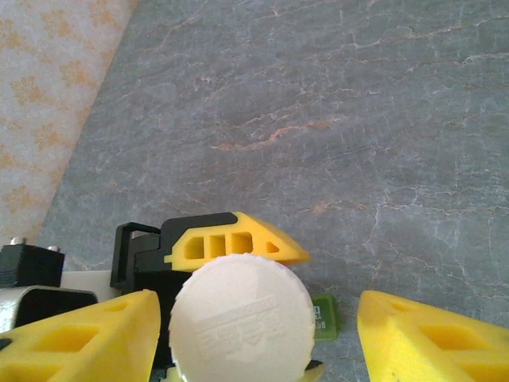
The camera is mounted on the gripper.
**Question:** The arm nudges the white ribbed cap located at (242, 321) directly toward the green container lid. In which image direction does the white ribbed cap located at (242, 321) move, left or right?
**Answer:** right

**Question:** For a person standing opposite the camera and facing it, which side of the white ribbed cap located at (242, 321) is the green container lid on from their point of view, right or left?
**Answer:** left

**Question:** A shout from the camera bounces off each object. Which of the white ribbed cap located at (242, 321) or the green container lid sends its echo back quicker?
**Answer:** the white ribbed cap

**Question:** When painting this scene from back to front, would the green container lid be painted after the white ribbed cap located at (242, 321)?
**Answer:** no

